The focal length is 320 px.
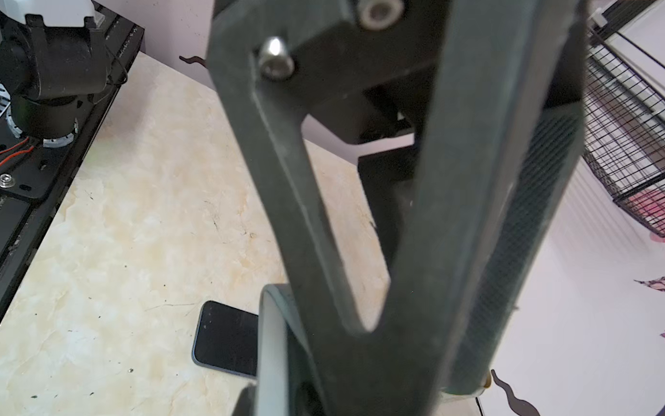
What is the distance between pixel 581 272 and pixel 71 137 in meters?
0.799

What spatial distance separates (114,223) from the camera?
349mm

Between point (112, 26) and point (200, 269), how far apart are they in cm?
45.1

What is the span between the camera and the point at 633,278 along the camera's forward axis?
0.575 metres

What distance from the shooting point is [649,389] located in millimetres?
524

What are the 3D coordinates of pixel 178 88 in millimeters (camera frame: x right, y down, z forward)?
(-276, -200, 545)

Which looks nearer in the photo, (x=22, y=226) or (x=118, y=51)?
(x=22, y=226)

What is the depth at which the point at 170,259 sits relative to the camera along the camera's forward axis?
0.372 meters

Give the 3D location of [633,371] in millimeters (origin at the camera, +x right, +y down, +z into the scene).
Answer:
(421, 221, 541)

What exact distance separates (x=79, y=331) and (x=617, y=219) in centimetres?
78.0

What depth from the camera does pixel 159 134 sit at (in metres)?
0.463

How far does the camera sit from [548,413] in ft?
1.925

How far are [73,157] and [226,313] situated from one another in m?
0.263

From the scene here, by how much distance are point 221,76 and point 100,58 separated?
0.328 m

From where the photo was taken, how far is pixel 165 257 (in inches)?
14.53

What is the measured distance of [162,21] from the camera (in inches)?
22.65

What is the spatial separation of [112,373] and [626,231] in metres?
0.750

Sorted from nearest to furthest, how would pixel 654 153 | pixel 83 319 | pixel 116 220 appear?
pixel 83 319, pixel 116 220, pixel 654 153

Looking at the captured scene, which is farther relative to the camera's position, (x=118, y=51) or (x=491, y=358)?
(x=118, y=51)

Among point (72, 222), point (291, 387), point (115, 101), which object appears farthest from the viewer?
point (115, 101)

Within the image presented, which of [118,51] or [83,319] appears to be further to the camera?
[118,51]

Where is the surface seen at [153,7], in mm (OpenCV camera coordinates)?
(-332, -346, 558)

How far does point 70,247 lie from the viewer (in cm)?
30.4
